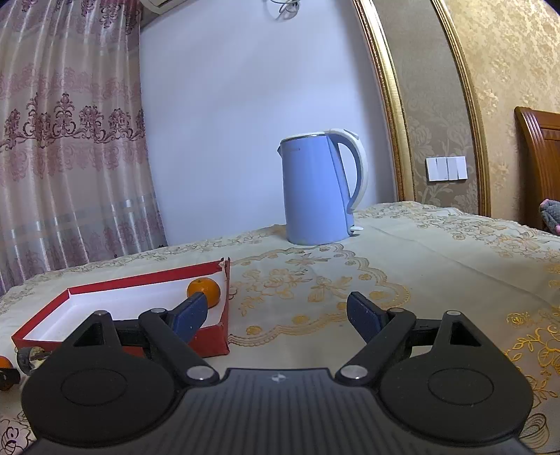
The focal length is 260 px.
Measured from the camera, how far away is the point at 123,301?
36.8 cm

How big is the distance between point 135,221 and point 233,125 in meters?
0.727

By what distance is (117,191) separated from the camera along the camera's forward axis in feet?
3.837

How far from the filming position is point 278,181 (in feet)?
3.840

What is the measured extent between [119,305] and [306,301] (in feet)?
0.970

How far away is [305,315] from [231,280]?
6.86 inches

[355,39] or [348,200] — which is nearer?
[348,200]

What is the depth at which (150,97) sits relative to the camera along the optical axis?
1.211 metres

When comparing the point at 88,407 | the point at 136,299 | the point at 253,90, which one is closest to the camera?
the point at 88,407

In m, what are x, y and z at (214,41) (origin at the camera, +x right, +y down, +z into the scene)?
(-0.327, -0.980, 1.046)

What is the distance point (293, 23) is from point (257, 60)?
0.835 feet

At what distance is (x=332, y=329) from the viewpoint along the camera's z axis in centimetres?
24.7

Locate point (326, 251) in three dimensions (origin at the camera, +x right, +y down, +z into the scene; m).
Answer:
(0.090, 0.033, 0.488)

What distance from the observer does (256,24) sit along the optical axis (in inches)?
38.19

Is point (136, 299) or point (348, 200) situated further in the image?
point (348, 200)

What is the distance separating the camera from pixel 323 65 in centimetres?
95.2

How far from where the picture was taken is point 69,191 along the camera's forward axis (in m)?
0.853

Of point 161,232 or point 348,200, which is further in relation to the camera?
point 161,232

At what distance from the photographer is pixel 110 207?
3.671 feet

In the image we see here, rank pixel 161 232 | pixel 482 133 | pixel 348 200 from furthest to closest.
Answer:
1. pixel 161 232
2. pixel 482 133
3. pixel 348 200

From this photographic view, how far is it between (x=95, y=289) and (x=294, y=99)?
102.7cm

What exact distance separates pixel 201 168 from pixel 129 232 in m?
0.513

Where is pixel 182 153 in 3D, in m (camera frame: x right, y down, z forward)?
(-0.496, -0.414, 1.250)
